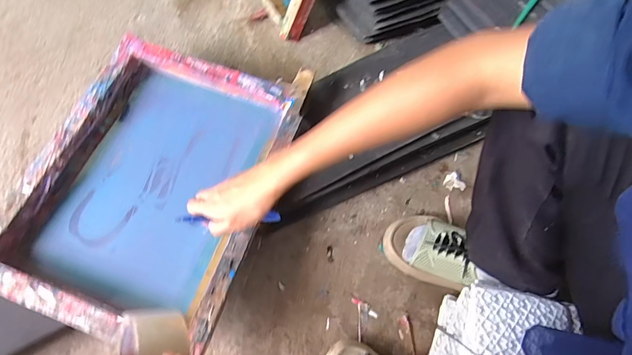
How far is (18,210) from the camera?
1.674ft

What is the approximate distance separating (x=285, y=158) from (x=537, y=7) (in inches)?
20.28

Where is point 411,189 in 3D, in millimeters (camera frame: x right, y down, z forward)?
(170, 22, 692)

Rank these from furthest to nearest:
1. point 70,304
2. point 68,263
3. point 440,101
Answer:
point 68,263
point 70,304
point 440,101

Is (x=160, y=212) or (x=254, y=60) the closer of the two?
(x=160, y=212)

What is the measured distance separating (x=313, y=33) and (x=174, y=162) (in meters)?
0.419

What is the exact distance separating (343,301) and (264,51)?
53.5 centimetres

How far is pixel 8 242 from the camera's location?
0.493 metres

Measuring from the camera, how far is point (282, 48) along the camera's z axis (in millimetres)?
801

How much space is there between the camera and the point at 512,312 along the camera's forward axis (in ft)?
1.648

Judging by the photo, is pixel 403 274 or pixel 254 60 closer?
pixel 403 274

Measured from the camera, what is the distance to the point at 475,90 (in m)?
0.295

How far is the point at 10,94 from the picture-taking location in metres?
0.684

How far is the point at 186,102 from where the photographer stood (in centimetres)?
64.8

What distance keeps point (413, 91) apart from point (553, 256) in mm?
310

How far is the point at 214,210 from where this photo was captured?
399mm

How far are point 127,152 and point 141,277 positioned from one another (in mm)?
212

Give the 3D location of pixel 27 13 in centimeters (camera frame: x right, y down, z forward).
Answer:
(-63.1, -35.9, 75.9)

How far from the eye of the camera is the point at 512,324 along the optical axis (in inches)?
19.45

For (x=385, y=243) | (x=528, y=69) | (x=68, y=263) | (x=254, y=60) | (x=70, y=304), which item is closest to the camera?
(x=528, y=69)

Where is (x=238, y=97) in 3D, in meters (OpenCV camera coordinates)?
(-0.140, -0.144, 0.655)

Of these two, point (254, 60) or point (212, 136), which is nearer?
point (212, 136)

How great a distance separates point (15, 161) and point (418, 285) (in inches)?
29.15
